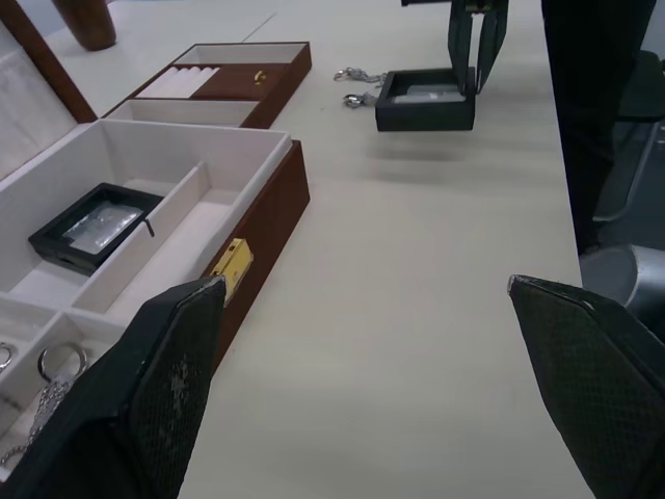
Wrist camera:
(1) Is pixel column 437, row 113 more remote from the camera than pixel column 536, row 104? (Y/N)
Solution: N.
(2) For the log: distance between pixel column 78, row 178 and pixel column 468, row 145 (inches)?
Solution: Around 12.0 in.
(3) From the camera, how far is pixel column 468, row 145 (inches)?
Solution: Around 13.1 in.
